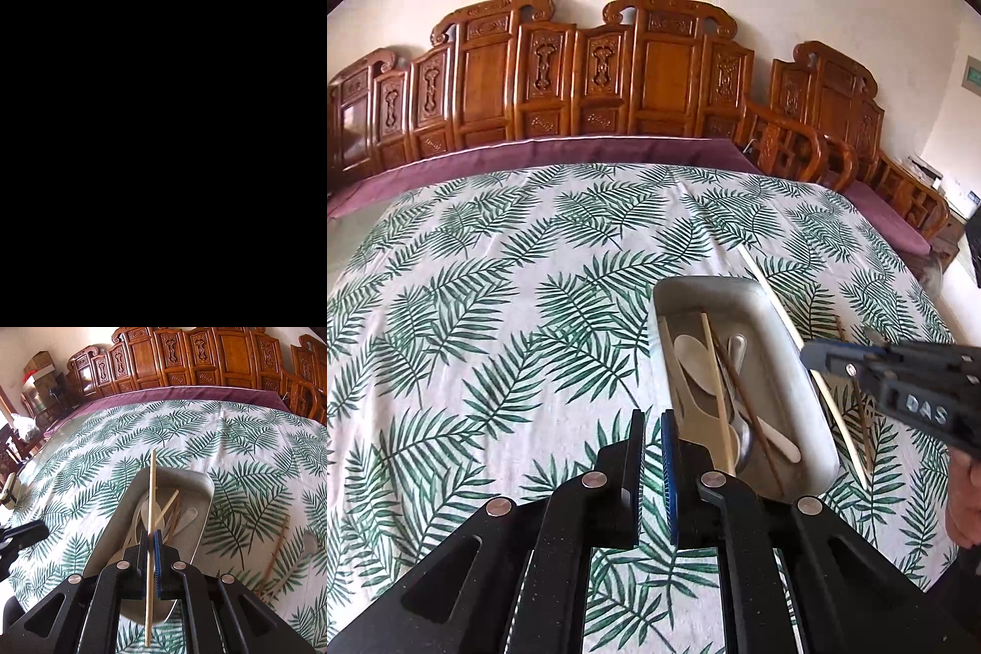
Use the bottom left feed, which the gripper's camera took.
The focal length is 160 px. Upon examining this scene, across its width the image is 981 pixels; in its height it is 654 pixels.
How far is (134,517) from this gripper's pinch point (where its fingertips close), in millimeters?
109

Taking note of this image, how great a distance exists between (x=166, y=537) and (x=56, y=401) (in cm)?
182.7

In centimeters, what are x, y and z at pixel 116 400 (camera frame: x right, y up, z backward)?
(-35.8, 72.2, -104.4)

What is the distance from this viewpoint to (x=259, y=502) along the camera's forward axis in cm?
22.3

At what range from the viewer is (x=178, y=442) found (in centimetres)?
35.5

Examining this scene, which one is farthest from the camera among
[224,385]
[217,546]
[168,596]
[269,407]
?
[224,385]

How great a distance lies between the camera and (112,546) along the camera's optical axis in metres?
0.205

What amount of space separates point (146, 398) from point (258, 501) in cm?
94.8

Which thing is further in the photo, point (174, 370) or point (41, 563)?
point (174, 370)

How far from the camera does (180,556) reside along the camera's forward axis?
0.657ft

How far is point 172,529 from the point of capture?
0.224 meters

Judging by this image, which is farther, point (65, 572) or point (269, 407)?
point (269, 407)

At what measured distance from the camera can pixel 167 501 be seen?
10.08 inches

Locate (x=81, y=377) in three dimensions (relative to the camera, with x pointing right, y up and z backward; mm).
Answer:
(-835, 1240, -1155)

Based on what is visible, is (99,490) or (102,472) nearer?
(99,490)

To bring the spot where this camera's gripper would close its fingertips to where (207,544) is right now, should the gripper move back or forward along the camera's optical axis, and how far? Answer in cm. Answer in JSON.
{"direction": "forward", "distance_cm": 7.7}

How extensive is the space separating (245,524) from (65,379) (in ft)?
6.977

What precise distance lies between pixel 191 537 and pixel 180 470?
0.099m

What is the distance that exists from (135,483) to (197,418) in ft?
0.968

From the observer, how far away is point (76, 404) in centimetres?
138.9

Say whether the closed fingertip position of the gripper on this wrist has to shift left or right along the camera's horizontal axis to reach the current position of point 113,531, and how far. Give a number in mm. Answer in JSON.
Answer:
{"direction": "left", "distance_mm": 61}

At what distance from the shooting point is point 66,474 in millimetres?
391

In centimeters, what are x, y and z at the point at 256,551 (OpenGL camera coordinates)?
(13.5, -8.4, -18.1)

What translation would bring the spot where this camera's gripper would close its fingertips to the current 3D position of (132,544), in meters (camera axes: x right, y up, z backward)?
(-0.036, -0.038, -0.090)

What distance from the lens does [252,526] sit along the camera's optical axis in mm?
204

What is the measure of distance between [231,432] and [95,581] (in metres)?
0.392

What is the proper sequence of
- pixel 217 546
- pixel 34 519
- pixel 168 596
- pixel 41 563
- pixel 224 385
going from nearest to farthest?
pixel 168 596 → pixel 217 546 → pixel 41 563 → pixel 34 519 → pixel 224 385
